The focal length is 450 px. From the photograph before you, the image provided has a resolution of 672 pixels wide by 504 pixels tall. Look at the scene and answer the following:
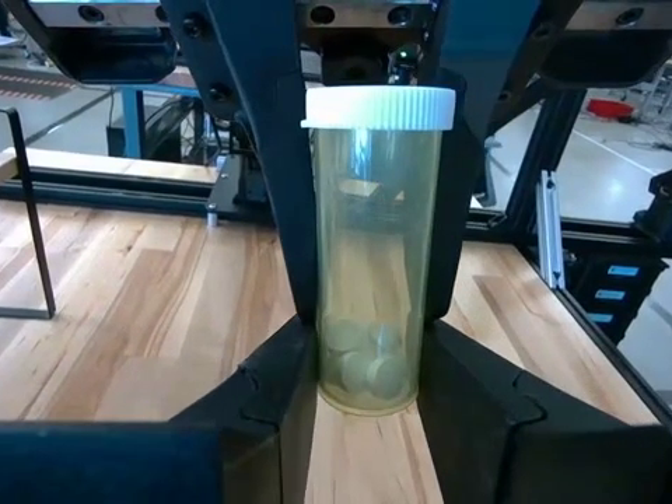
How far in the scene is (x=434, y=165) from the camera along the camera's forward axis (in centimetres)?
8.4

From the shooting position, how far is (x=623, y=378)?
0.422 m

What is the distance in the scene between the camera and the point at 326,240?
89 mm

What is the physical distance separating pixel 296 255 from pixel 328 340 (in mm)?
19

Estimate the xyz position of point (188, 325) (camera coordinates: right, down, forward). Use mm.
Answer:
(-133, 66, 406)

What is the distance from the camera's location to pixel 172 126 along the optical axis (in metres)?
2.203

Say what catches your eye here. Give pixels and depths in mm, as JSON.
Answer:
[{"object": "yellow-green medicine bottle", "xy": [370, 252], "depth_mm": 85}, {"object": "cap", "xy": [381, 107], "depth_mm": 75}]

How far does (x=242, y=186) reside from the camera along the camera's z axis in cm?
58.5

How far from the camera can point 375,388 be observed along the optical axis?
0.295 feet

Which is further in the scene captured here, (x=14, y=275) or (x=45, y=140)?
(x=45, y=140)

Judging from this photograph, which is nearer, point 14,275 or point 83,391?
point 83,391

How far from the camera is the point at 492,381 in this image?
71 millimetres

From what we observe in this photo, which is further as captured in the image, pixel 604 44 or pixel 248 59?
pixel 604 44

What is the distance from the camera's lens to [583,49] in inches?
5.10

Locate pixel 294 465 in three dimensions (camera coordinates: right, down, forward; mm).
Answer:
(-6, 31, 66)

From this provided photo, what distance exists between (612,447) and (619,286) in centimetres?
73.9

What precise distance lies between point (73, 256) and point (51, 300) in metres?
0.102

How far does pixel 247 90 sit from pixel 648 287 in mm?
759
